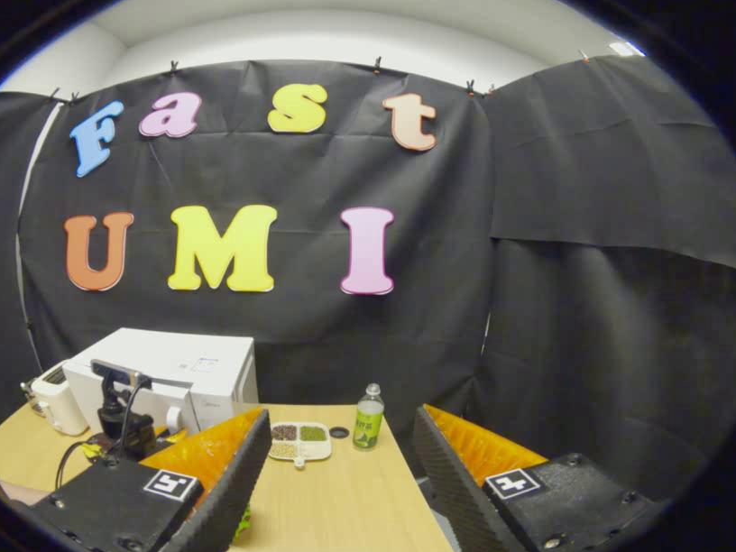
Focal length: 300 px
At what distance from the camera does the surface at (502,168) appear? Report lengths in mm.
Roughly 882 mm
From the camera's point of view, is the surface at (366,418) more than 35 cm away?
Yes
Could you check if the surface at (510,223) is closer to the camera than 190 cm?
Yes
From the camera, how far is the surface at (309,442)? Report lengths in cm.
Roughly 57.2 cm
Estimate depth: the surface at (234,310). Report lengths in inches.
Roughly 32.5 in
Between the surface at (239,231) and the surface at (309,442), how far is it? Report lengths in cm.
Roughly 71.4 cm
